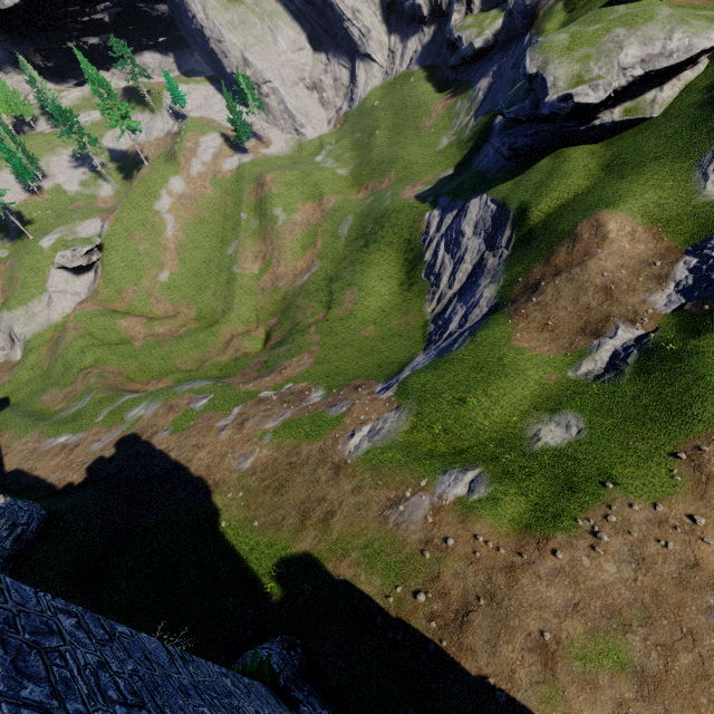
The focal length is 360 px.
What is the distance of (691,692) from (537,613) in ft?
12.4

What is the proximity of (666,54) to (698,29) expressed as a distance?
233 centimetres

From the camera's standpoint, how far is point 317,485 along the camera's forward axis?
19.9m

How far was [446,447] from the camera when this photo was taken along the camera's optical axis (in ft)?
64.3

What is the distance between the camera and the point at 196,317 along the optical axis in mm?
52625

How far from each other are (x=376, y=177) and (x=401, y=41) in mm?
29628

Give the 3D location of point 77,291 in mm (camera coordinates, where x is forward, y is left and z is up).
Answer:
(55094, 43128, 10072)

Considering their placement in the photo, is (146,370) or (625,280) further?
(146,370)

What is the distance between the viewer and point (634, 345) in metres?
18.0

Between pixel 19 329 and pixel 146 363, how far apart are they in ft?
78.6

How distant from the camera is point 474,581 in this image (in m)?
13.1

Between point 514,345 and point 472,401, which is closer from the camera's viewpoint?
point 472,401

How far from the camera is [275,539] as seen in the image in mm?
18078

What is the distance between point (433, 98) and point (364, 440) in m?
57.1

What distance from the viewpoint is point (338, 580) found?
15.2 meters

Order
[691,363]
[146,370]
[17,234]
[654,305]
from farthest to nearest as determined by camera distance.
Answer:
[17,234] → [146,370] → [654,305] → [691,363]

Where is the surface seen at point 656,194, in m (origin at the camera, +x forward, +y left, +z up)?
(22.08, -18.52, 10.04)

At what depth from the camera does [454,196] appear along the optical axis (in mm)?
37562

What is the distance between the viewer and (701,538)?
11953 millimetres

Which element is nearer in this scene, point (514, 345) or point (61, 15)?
point (514, 345)

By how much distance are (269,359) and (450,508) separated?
27.7m

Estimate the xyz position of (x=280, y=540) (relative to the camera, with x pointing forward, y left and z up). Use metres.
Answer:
(17.89, 3.83, -9.20)

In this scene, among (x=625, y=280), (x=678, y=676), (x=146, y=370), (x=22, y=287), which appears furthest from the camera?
(x=22, y=287)
